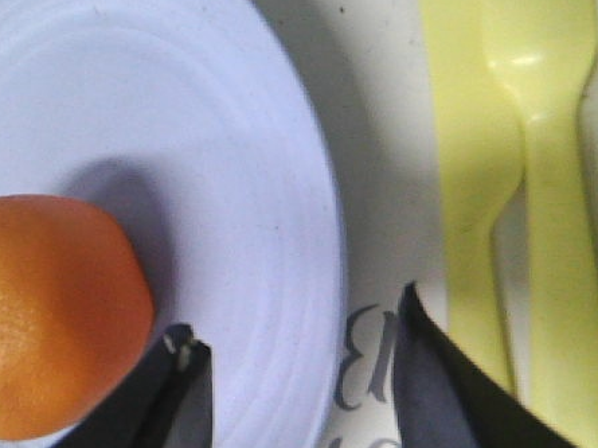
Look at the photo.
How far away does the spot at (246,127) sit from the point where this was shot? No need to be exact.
8in

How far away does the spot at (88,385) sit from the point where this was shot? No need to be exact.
8in

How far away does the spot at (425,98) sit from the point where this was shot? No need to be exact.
7in

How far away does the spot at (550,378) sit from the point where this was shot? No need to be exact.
7in

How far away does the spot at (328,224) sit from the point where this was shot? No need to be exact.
7in

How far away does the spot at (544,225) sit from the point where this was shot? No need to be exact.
7in

